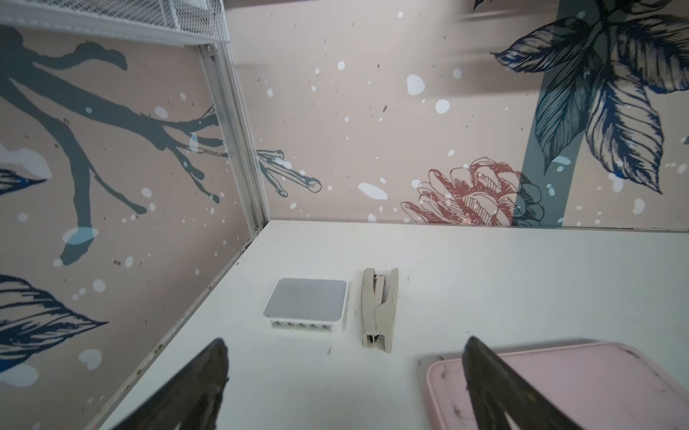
(1) The pink case at pixel (559, 387) never gets reached by a sideways scan starting at the image centre if the scan goes which way, right or left?
Solution: Left
(2) Viewed in portrait after an anticlockwise quarter-turn, does the pink case at pixel (559, 387) lie toward the bottom or top?
Solution: Top
